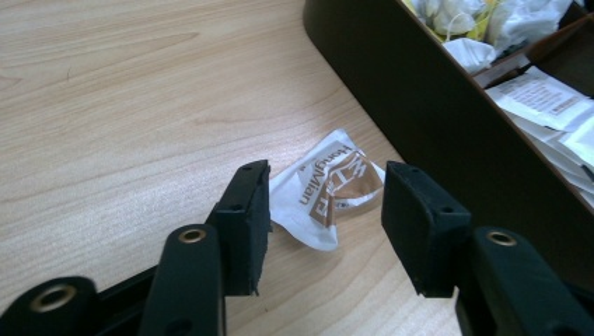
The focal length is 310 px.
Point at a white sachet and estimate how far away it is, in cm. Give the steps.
Pixel: (332, 181)
Edges: (287, 230), (364, 155)
Apparent size = sqrt((364 - 287)**2 + (230 - 155)**2) = 107 px
Actual size ~ 5.1 cm
Distance = focal length * actual size / apparent size = 310 * 5.1 / 107 = 14.8 cm
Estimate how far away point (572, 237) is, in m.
0.11
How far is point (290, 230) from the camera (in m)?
0.14
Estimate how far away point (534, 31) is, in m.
0.17
